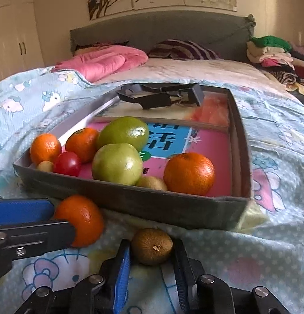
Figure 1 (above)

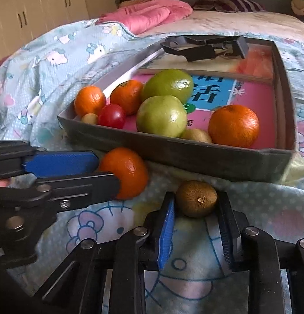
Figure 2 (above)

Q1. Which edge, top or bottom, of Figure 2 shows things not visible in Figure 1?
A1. Bottom

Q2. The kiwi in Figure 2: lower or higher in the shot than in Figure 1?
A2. Higher

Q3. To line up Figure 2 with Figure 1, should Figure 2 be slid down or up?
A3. Down

